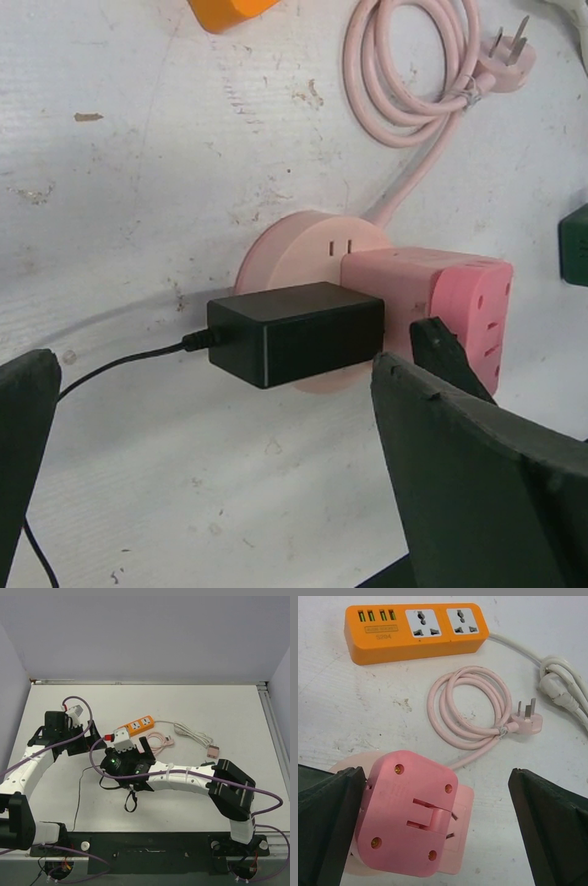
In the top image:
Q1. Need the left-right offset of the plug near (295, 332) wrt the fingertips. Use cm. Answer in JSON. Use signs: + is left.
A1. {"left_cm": -3.2}

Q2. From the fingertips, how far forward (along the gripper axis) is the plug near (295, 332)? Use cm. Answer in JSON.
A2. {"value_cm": 4.9}

